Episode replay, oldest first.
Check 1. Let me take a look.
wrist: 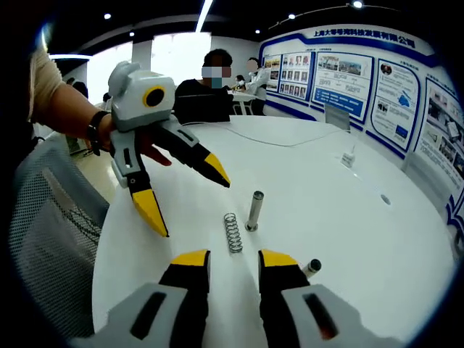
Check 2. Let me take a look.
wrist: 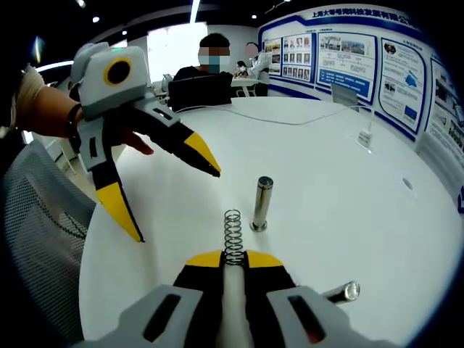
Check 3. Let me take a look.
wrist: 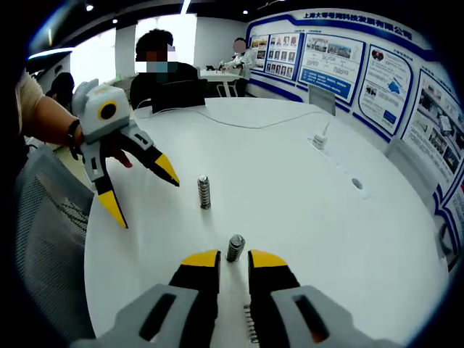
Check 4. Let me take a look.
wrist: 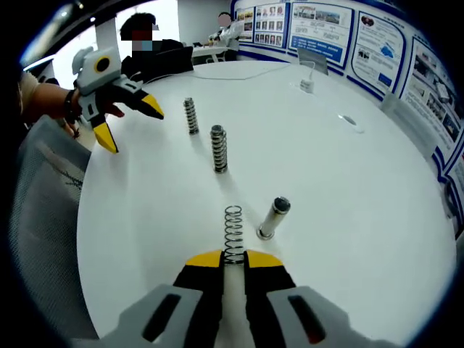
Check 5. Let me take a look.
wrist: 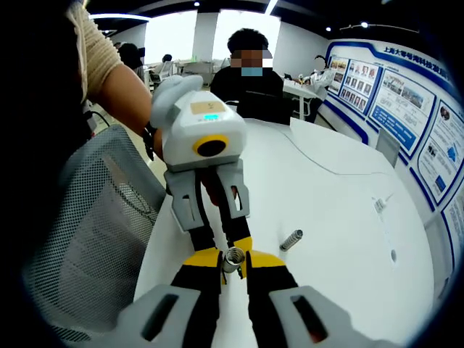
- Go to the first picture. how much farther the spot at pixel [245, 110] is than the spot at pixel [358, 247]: 189.1 centimeters
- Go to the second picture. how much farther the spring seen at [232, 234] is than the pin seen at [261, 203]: 2.2 centimeters
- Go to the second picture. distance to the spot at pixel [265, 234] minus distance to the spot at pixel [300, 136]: -16.8 centimeters
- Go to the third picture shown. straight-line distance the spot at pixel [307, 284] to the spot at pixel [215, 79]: 220.4 centimeters
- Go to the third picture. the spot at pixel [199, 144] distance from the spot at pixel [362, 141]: 79.6 centimeters
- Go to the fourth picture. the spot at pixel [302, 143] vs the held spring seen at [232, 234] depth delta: 8.2 centimeters
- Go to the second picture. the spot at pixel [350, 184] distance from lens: 18.3 centimeters
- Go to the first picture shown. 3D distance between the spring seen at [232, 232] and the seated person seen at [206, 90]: 85.6 centimeters
